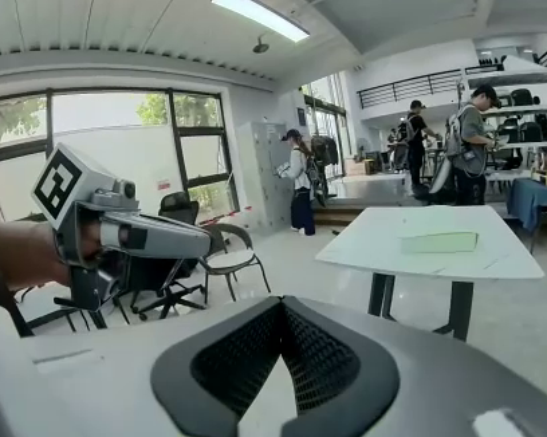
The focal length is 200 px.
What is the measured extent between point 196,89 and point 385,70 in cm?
533.7

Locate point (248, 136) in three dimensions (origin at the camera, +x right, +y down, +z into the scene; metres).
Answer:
(-0.404, -1.305, 3.058)

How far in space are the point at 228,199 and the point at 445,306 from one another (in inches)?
135.42

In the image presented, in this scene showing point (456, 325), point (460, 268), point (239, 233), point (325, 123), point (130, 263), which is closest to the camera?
point (130, 263)

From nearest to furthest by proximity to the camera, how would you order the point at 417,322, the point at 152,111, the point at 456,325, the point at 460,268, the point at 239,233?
the point at 460,268, the point at 456,325, the point at 417,322, the point at 239,233, the point at 152,111

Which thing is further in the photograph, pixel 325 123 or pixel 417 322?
pixel 325 123

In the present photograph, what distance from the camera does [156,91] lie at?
2.491 meters

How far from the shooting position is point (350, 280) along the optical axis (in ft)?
5.838

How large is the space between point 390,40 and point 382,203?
2.621m

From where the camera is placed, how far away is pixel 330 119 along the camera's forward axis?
5.085 metres

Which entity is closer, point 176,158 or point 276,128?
point 176,158

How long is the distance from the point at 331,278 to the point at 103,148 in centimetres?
317.8

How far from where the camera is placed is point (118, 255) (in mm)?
195

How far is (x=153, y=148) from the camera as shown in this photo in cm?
263.3

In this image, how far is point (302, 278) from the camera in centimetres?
199.6

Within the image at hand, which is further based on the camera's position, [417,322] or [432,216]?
[417,322]

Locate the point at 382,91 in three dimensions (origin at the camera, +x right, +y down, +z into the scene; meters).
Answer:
(3.174, -3.663, 4.783)

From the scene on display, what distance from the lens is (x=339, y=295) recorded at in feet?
5.311

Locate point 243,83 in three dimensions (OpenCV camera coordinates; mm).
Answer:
(-568, -2399, 3177)

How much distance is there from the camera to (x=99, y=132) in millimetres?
2094

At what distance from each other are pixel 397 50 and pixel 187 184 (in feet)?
12.715

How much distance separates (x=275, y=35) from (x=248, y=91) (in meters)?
1.360

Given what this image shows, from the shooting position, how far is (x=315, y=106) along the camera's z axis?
4778 millimetres
